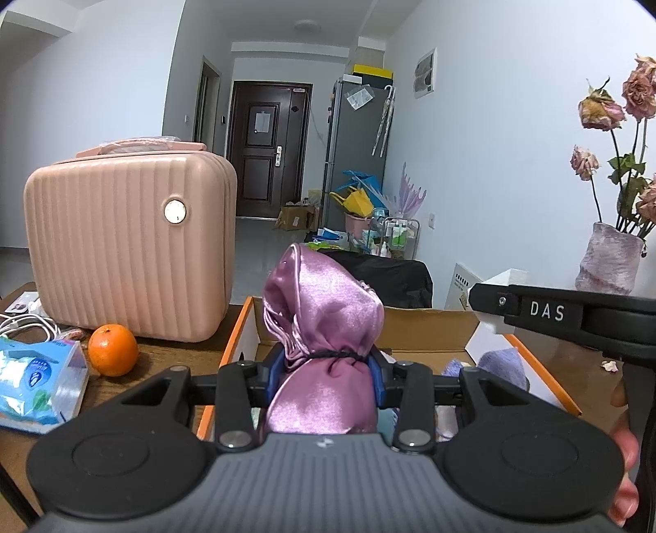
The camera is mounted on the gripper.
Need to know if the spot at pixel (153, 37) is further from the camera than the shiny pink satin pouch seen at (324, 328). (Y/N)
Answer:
Y
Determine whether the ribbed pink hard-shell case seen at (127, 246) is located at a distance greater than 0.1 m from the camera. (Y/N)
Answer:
Y
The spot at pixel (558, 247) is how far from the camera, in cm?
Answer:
77.3
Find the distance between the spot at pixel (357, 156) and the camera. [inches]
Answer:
107.2
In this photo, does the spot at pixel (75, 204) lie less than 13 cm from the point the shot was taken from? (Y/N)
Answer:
N
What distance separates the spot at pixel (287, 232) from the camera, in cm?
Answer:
398.2
